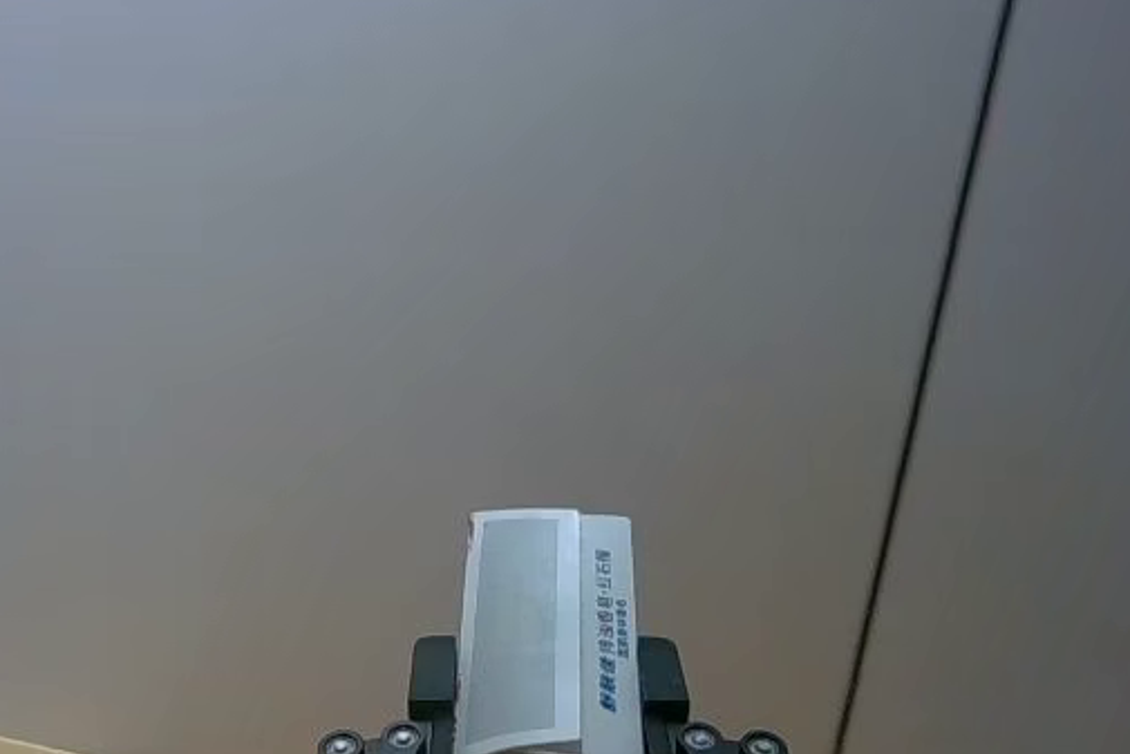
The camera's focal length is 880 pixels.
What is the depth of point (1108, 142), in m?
0.344
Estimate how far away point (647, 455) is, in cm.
41.9
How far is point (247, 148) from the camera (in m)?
0.415
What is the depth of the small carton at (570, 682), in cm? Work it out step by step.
Actual size ≈ 3.2 cm
Edge pixels: (459, 682), (636, 682)
Apparent size = 636 − 459 = 177 px
Depth = focal length × actual size / apparent size = 880 × 3.2 / 177 = 15.9 cm
